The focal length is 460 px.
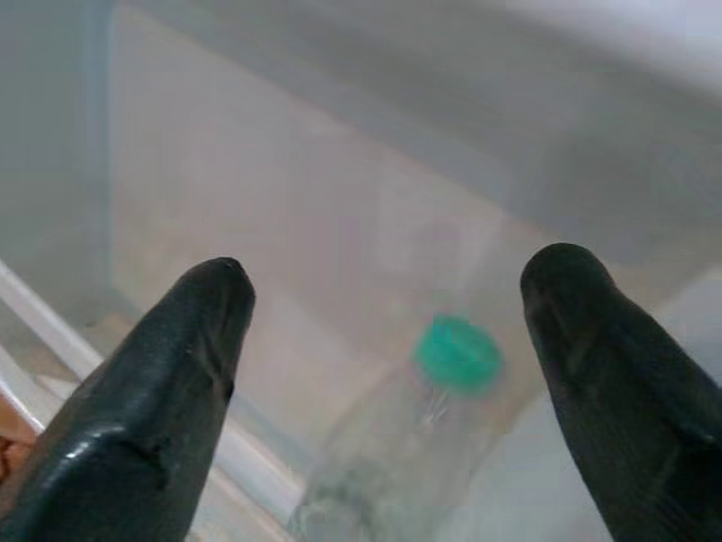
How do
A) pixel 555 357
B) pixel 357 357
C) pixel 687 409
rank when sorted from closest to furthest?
pixel 687 409 < pixel 555 357 < pixel 357 357

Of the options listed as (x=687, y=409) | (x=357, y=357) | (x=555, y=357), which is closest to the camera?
(x=687, y=409)

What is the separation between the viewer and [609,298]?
7.7 cm

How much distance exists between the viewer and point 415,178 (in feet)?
0.614

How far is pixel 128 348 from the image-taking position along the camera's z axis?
65mm

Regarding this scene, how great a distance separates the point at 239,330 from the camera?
0.305 ft

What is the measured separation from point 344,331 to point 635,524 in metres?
0.172

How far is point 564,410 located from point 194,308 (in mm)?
67

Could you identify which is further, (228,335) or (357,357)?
(357,357)

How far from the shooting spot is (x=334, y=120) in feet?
0.656

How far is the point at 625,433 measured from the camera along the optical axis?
0.067m

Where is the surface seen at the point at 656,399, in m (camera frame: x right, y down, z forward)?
(0.040, 0.018, 0.061)

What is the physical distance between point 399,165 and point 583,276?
11.6cm

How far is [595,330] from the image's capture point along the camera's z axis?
73 mm

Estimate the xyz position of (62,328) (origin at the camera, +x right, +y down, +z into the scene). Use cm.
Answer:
(-17.1, 3.6, 26.2)

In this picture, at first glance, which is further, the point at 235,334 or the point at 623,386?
the point at 235,334

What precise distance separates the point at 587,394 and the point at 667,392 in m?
0.015

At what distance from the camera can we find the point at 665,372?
63 mm

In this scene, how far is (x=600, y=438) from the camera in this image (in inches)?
2.84

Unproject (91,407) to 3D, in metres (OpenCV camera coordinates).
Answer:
(-0.033, 0.018, 0.057)

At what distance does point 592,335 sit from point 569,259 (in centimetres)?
2.0

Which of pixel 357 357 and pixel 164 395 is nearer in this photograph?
pixel 164 395

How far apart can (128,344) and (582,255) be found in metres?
0.082
